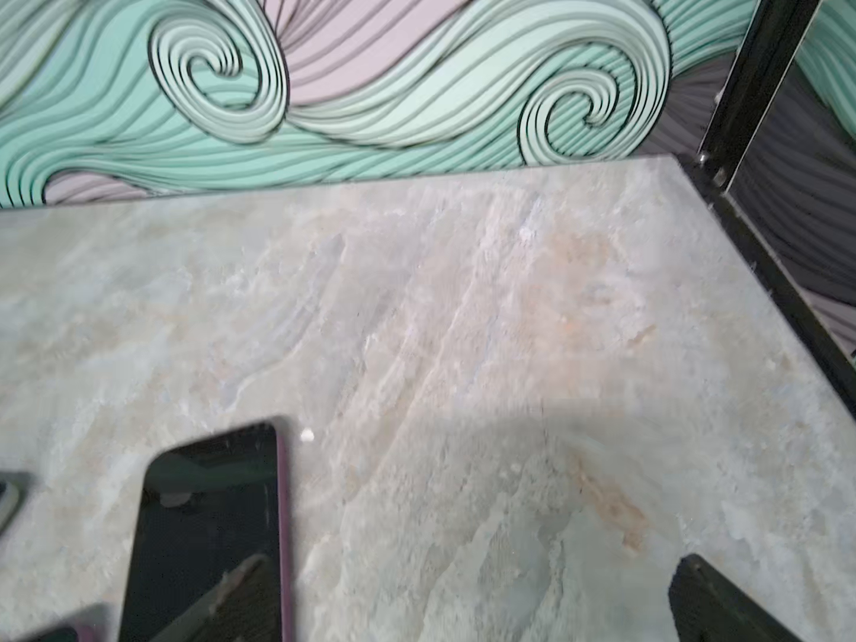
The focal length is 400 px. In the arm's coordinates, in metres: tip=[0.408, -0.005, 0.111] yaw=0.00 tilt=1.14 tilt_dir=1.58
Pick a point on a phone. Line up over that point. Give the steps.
Phone: at (211, 534)
Where the gripper would land: (469, 630)
Error right in the image ≈ -0.126 m
Error up in the image ≈ 0.038 m
Image right, in the arm's axes = (cos(yaw), sin(yaw)) = (cos(0.00), sin(0.00)) = (1.000, 0.000)
Image up, in the arm's axes = (-sin(yaw), cos(yaw)) = (0.000, 1.000)
Move = error right × image right + error up × image up = -0.126 × (1.000, 0.000) + 0.038 × (0.000, 1.000) = (-0.126, 0.038) m
Goal = tip + move = (0.408, -0.005) + (-0.126, 0.038) = (0.282, 0.033) m
Length of the move = √((-0.126)² + 0.038²) = 0.132 m
Lined up already (within 0.02 m)? 0.132 ≥ 0.02, so no
